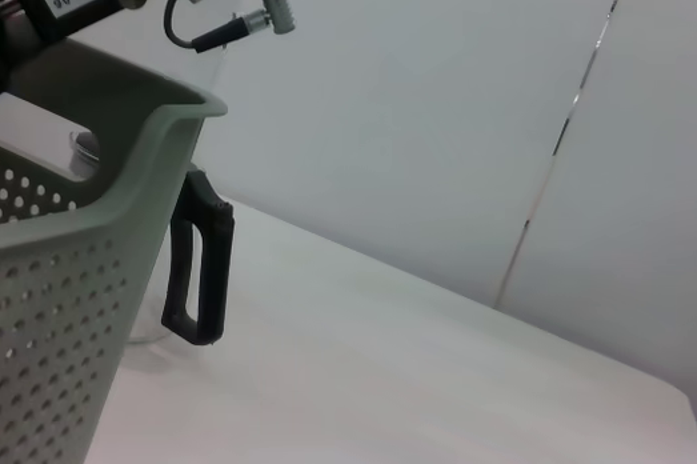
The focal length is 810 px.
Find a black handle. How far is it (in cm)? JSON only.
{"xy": [199, 210], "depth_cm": 50.1}
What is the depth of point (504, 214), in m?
0.88
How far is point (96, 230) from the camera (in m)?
0.27
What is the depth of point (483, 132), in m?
0.88
